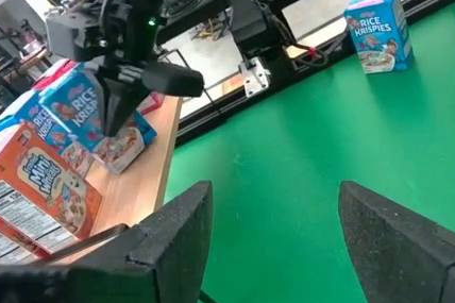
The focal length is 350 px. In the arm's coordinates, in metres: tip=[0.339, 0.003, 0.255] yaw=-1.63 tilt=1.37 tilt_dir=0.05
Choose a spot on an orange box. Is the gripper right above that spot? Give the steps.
Orange box: pixel (19, 180)
Going straight down, the gripper lands: below the picture
Gap right in the picture ≈ -0.254 m
Gap up in the picture ≈ 0.158 m
Picture right, in the arm's axes = (cos(yaw), sin(yaw)) = (cos(-1.63), sin(-1.63)) = (-0.059, -0.998)
Picture up, in the arm's axes = (-sin(yaw), cos(yaw)) = (0.998, -0.059)
Move = gap right · picture right + gap up · picture up = -0.254 · (-0.059, -0.998) + 0.158 · (0.998, -0.059) = (0.173, 0.244) m
Goal = tip + move = (0.339, 0.003) + (0.173, 0.244) = (0.512, 0.247) m
Distance to move = √(0.173² + 0.244²) = 0.299 m
Lined up (within 0.02 m)? 0.299 ≥ 0.02, so no
